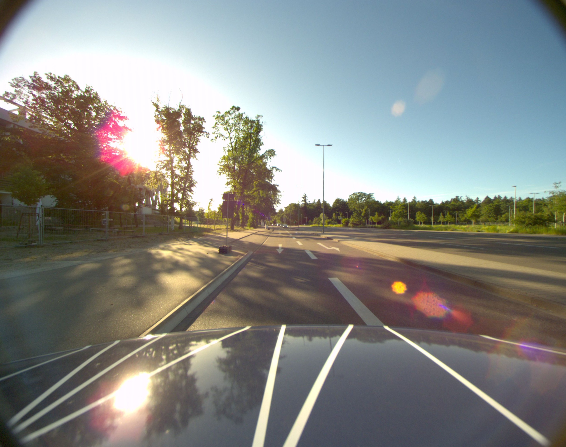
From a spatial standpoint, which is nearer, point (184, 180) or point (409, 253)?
point (409, 253)

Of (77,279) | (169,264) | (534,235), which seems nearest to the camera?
(77,279)

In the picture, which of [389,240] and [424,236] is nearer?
[389,240]

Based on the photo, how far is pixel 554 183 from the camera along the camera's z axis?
32.6 m

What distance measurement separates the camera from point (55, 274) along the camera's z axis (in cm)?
586

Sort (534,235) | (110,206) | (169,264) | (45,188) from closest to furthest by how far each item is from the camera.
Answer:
(169,264) < (45,188) < (534,235) < (110,206)

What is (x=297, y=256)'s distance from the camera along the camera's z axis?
401 inches

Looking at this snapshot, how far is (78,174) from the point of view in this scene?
21.9m

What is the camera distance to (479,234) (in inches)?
831

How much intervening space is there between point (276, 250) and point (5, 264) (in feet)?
35.1

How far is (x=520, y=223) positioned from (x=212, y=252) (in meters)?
31.7

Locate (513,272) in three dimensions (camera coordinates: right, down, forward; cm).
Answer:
(634, 129, 549)

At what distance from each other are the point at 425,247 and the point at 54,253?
1928cm

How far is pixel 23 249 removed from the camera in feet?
31.1

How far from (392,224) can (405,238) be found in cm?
2832

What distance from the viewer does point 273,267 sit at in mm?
7883

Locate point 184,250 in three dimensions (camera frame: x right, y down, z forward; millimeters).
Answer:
(-5620, 1393, 11252)

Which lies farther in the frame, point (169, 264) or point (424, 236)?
point (424, 236)

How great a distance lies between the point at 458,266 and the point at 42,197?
23557 mm

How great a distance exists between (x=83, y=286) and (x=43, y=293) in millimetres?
624

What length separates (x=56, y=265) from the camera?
276 inches

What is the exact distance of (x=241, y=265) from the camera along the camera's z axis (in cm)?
816

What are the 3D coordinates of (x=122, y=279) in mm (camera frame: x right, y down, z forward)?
(-4402, 1479, 5422)
